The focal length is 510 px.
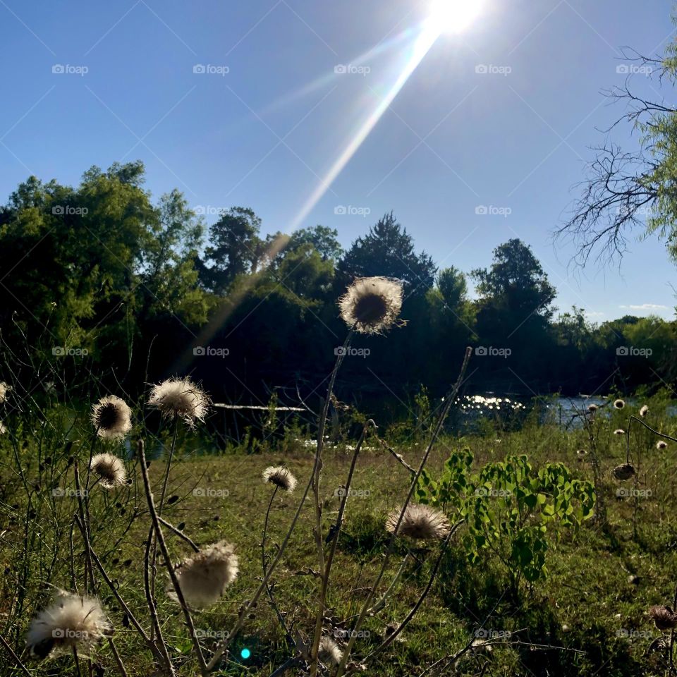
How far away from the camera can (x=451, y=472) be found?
380cm

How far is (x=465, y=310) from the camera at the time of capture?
117 feet

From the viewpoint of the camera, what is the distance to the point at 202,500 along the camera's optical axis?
546 centimetres

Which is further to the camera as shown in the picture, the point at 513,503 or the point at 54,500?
the point at 513,503

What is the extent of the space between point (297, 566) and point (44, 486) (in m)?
1.84

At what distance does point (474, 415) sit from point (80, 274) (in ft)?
62.4

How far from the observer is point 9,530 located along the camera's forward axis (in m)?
2.71

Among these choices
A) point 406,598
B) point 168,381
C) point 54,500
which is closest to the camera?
point 168,381

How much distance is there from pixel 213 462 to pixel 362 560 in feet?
17.8

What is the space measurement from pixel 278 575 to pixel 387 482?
103 inches

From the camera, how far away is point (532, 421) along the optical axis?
30.1ft

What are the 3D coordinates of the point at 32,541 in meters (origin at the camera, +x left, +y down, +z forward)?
(1.35, 0.90, 2.27)

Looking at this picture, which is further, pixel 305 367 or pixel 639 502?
pixel 305 367

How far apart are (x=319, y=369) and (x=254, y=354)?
3895 mm

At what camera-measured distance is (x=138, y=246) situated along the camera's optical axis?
27922mm

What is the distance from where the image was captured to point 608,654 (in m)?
2.77

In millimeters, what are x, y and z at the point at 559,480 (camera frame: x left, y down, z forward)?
(-1505, 967, 3498)

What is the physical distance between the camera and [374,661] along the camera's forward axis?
2666mm

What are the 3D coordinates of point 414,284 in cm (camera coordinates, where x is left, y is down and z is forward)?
(-606, -431, 4109)

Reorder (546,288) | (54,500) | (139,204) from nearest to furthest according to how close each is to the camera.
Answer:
(54,500), (139,204), (546,288)

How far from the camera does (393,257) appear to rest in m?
47.2

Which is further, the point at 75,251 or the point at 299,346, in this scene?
the point at 299,346

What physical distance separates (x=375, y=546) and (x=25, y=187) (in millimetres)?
30187
